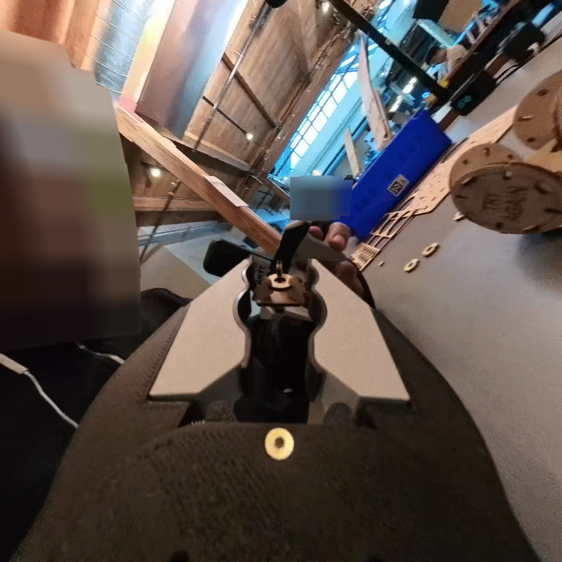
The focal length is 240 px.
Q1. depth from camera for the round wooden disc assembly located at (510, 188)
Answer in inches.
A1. 4.8 inches

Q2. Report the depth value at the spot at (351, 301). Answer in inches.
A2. 3.8 inches

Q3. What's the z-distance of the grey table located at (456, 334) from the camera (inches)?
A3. 5.7 inches

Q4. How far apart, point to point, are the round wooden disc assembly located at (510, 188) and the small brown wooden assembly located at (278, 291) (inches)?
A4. 5.2 inches

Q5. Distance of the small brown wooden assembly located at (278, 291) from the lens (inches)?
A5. 5.4 inches

